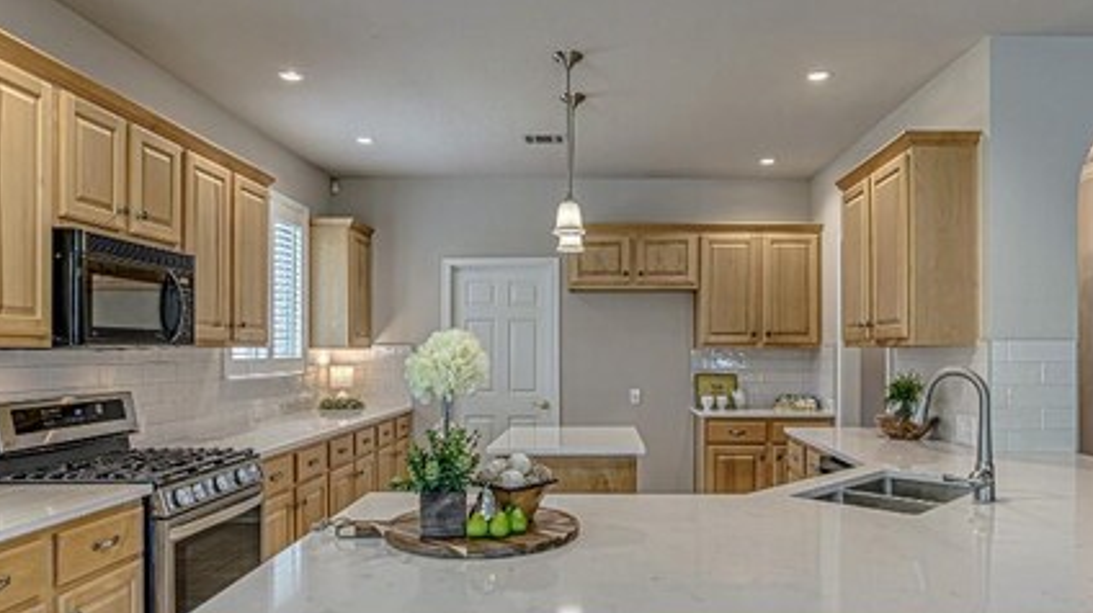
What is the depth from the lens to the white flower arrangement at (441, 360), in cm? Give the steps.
Edge pixels: (404, 365), (489, 365)
Actual size across the view ≈ 19.2 cm
Apparent size = 489 − 404 = 85 px
Focal length ≈ 810 px
Depth = focal length × actual size / apparent size = 810 × 19.2 / 85 = 183.0 cm
